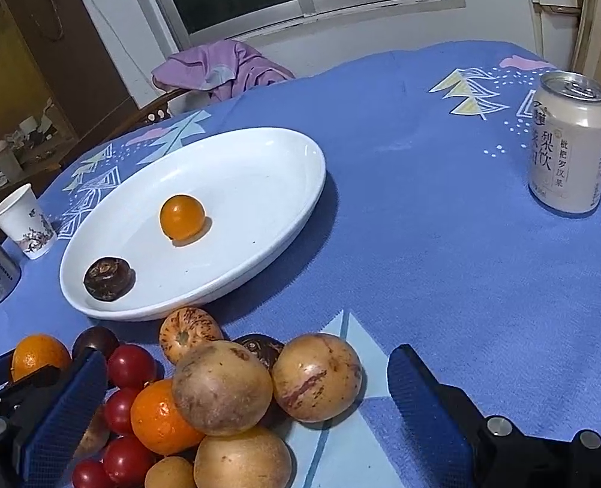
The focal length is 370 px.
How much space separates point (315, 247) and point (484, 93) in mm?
292

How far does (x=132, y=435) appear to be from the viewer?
165 millimetres

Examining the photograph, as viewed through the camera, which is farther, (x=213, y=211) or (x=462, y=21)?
(x=462, y=21)

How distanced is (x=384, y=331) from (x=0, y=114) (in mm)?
1814

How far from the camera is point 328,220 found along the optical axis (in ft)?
0.951

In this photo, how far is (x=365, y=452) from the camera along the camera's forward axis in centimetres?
15.4

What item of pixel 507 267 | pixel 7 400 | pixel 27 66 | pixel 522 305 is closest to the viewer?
pixel 7 400

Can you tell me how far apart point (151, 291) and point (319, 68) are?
123.3 centimetres

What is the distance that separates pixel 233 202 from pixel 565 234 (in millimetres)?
281

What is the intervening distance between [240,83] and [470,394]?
40.93 inches

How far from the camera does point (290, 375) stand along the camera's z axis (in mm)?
159

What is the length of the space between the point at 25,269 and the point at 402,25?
1.330 meters

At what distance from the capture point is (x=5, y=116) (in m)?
1.207

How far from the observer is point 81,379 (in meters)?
0.086

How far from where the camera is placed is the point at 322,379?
156mm

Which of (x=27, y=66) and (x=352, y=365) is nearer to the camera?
(x=352, y=365)

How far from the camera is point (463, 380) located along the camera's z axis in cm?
16.8

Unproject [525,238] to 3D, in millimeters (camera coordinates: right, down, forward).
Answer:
(156, -4, 221)

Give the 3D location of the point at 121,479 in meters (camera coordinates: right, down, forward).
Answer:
(-0.087, 0.122, 0.144)

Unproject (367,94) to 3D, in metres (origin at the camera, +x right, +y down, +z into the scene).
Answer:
(0.091, -0.191, 0.445)

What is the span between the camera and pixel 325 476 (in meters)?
0.150

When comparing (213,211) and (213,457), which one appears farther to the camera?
(213,211)

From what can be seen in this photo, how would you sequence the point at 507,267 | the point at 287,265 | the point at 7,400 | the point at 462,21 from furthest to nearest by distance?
the point at 462,21, the point at 287,265, the point at 507,267, the point at 7,400
